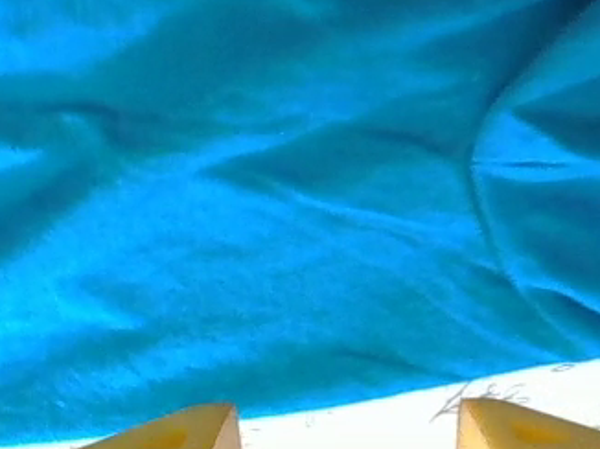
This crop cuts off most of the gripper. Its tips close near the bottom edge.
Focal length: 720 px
Distance from the fingertips to the shirt located at (207, 129): 10 centimeters.
